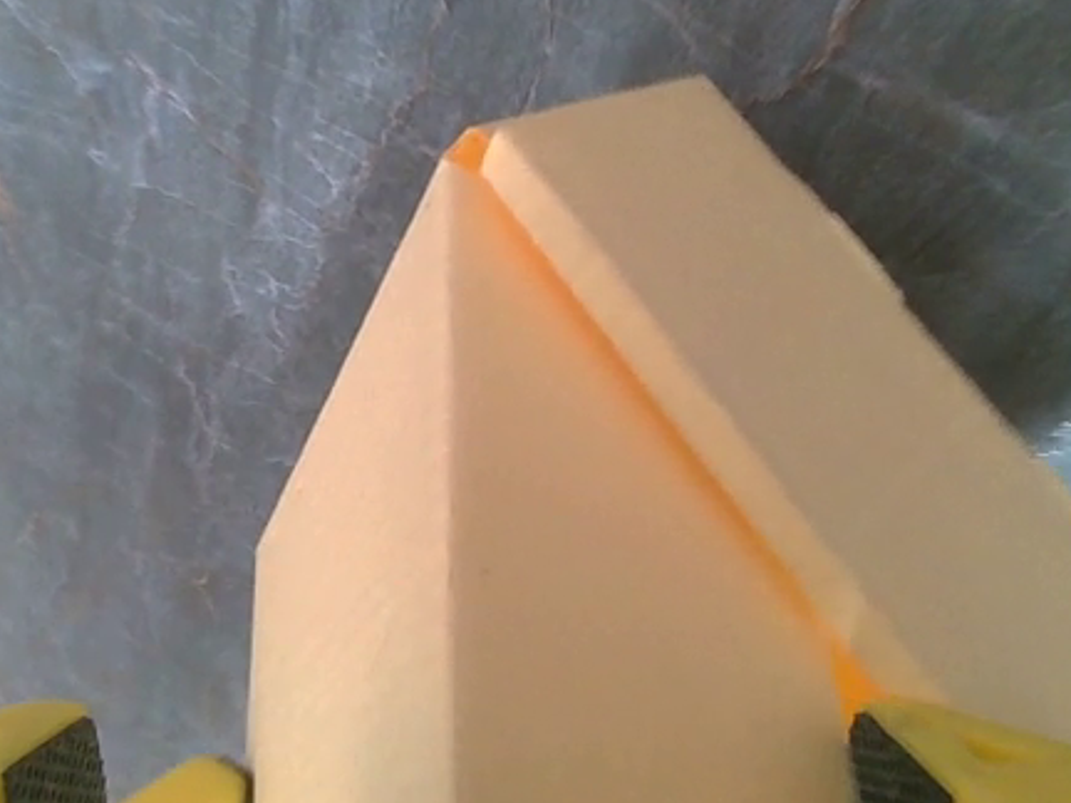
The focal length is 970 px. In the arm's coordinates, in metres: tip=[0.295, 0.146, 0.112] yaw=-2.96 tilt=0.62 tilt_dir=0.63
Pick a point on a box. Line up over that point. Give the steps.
Box: at (603, 536)
Going straight down, the gripper lands at: (788, 266)
Gap right in the image ≈ 0.003 m
Gap up in the image ≈ 0.011 m (measured parallel to the ground, though from here the point appears below the landing spot)
Image right, in the arm's axes = (cos(yaw), sin(yaw)) = (cos(-2.96), sin(-2.96)) = (-0.984, -0.181)
Image up, in the arm's axes = (-sin(yaw), cos(yaw)) = (0.181, -0.984)
Move = gap right * image right + gap up * image up = 0.003 * (-0.984, -0.181) + 0.011 * (0.181, -0.984) = (-0.001, -0.011) m
Target = tip + move = (0.295, 0.146) + (-0.001, -0.011) = (0.294, 0.135) m
Length of the move = sqrt((-0.001)^2 + (-0.011)^2) = 0.011 m
Lined up before the move (within 0.02 m)? 0.011 < 0.02, so yes
